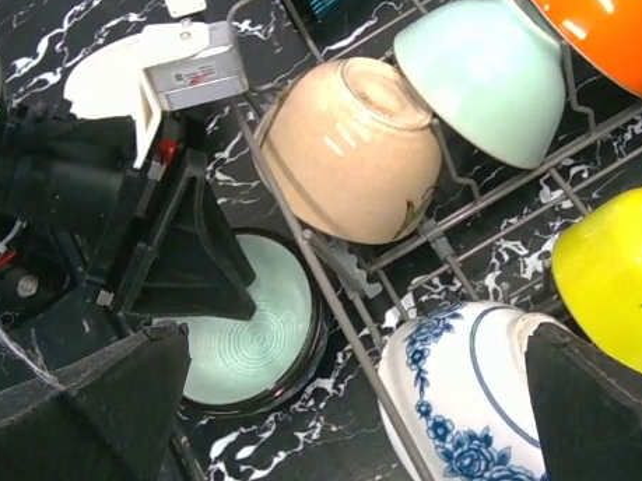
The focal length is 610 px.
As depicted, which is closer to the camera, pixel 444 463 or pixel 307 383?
pixel 444 463

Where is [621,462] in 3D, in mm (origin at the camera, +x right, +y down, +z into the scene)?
(46, 34, 87)

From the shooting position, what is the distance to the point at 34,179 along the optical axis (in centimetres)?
30.2

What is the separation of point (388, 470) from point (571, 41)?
0.932ft

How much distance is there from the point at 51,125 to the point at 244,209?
20.8 centimetres

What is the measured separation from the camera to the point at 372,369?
250mm

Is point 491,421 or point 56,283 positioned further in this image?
point 56,283

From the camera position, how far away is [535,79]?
330mm

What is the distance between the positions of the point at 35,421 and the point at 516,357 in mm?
200

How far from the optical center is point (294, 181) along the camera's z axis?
332 mm

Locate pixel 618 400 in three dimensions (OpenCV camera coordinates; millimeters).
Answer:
(46, 25, 88)

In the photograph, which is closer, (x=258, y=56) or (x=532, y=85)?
(x=532, y=85)

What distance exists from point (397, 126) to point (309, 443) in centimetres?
22.3

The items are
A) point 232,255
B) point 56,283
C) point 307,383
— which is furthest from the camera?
point 56,283

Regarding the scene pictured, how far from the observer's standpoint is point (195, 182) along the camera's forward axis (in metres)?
0.314

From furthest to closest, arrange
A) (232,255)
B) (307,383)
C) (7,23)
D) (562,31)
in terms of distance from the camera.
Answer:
(7,23), (307,383), (232,255), (562,31)

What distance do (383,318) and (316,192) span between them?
13.5 centimetres

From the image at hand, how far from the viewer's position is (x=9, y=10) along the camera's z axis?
69.3 centimetres

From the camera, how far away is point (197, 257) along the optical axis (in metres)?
0.343

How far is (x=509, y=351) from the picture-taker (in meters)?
0.248

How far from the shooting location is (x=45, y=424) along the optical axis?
0.090 meters

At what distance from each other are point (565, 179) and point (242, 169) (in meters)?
0.257

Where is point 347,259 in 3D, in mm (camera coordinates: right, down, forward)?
(17, 11, 360)
